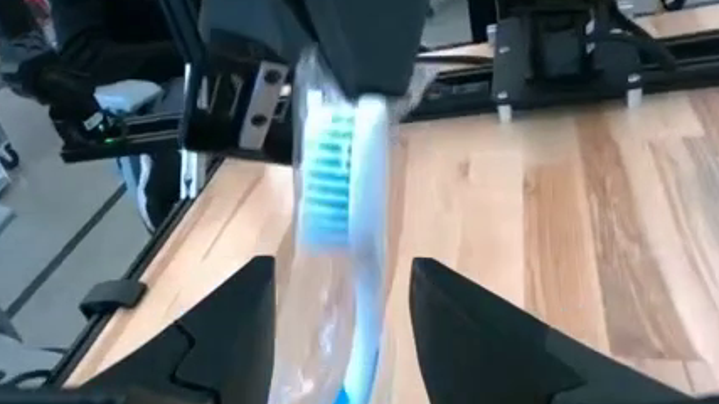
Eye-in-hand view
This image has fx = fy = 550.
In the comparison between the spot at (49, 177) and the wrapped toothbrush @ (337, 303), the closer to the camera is the wrapped toothbrush @ (337, 303).
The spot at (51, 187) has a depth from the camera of 2.6 m.
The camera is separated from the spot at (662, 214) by 0.4 m.
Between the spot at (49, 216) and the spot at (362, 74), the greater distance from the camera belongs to the spot at (49, 216).
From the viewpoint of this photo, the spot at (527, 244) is 0.4 m away.
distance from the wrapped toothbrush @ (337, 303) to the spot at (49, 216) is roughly 2.7 m
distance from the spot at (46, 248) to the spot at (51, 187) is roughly 0.6 m
